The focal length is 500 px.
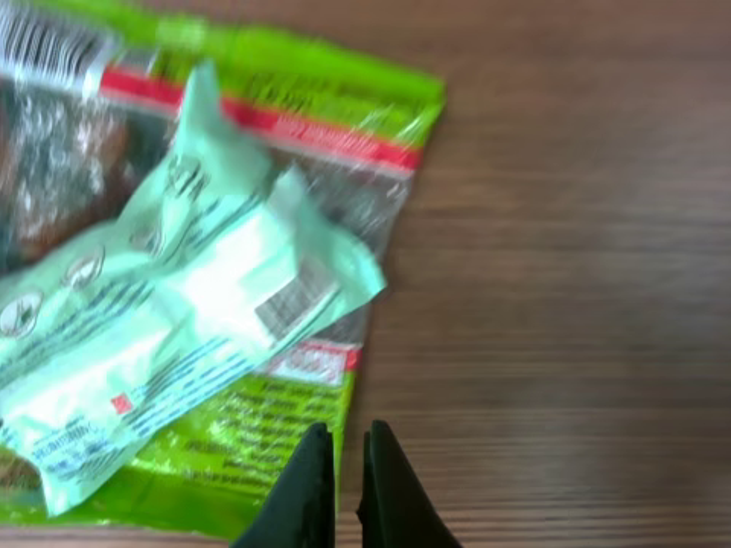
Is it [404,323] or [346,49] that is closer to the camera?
[346,49]

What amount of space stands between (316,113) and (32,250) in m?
0.108

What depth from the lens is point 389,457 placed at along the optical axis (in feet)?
0.252

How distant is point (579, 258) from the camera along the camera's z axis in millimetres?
188

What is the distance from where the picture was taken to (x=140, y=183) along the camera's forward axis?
6.51 inches

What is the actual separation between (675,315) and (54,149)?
23.7 cm

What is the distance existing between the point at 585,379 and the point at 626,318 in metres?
0.029

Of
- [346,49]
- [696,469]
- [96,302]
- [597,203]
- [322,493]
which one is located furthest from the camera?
[696,469]

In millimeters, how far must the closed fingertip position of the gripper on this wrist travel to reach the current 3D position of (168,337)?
78

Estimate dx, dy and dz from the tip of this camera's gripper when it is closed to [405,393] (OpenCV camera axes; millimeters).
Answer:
(19, 13, 98)

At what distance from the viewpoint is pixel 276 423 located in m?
0.179

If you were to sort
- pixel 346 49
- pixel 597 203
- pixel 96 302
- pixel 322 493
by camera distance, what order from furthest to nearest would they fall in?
1. pixel 597 203
2. pixel 346 49
3. pixel 96 302
4. pixel 322 493

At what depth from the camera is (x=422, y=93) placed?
16.8cm

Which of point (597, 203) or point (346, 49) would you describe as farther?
point (597, 203)

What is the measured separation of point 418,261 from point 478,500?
0.348 feet

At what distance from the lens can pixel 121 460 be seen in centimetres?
16.7

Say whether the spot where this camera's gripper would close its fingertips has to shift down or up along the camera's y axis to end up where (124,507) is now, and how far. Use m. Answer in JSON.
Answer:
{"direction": "down", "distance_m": 0.050}

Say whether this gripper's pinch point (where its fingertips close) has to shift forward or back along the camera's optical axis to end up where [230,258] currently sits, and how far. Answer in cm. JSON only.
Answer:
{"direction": "forward", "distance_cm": 5.0}

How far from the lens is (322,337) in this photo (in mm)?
171

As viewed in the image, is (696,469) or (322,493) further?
(696,469)

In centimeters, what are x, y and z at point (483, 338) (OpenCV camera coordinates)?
(4.5, 2.5, 19.1)

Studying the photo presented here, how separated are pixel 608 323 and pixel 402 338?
8.1 cm

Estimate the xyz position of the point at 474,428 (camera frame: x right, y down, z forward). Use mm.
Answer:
(44, 62, 199)

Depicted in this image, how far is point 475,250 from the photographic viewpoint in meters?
0.184

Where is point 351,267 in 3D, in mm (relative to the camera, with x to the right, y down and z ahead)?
(-5, -2, 161)

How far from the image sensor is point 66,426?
15.2cm
